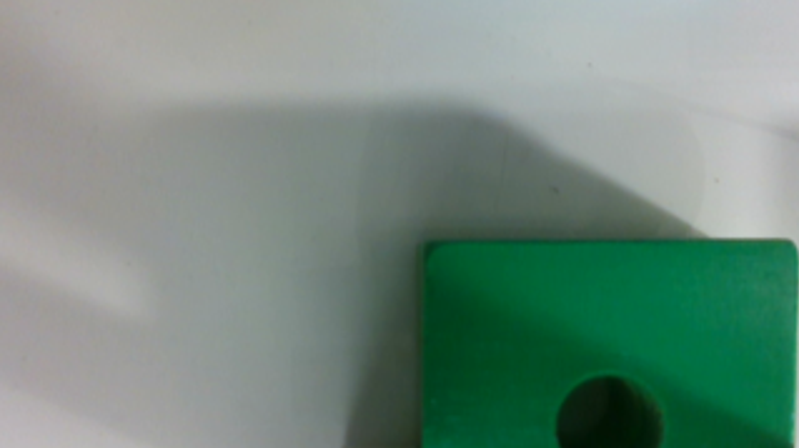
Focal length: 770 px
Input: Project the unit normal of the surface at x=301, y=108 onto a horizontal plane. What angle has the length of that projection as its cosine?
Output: 90 deg.
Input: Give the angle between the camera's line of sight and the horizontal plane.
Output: 89 deg.
